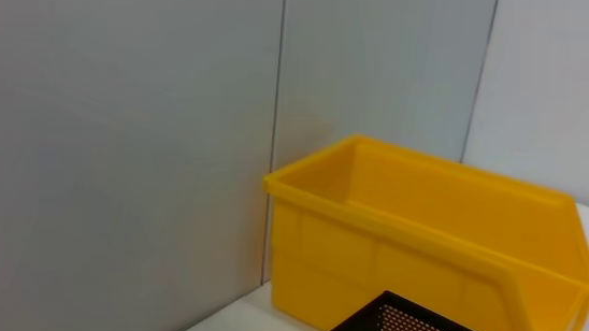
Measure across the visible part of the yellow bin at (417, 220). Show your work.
Actual size ≈ 25.9 cm
Edges: (265, 176), (580, 329)
Size in pixels = √((580 − 265)² + (329 − 176)²) = 350 px
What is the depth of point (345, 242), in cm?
46.8
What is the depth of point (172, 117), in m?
0.435
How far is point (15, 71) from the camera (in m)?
0.339
